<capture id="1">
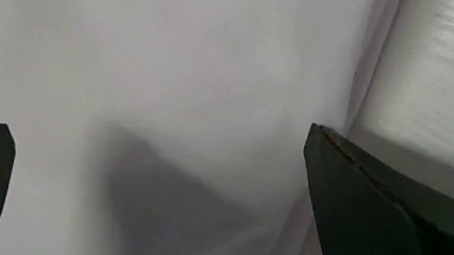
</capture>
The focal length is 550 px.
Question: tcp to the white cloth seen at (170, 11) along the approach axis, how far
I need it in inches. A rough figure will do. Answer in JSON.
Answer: {"value_in": 2}

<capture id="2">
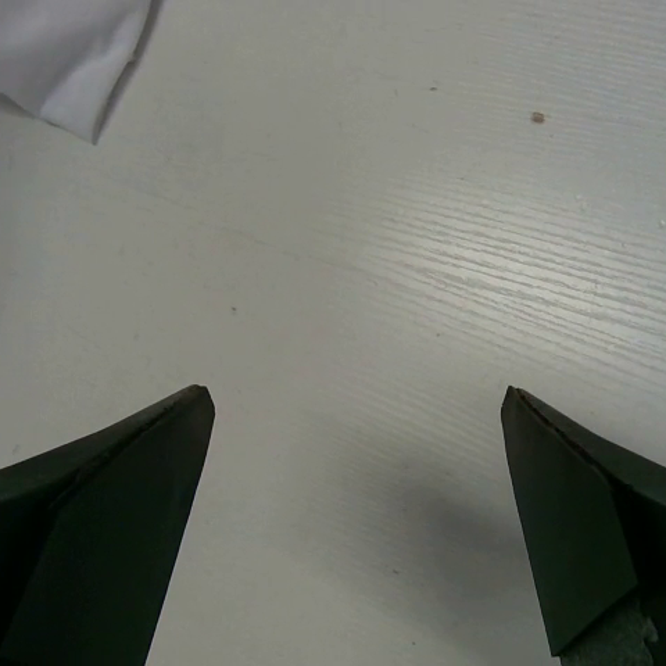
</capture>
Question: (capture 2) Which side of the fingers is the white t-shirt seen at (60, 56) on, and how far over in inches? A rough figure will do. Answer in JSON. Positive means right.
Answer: {"right_in": -8}

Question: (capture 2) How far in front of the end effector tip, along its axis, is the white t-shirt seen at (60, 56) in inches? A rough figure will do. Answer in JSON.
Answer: {"value_in": 11}

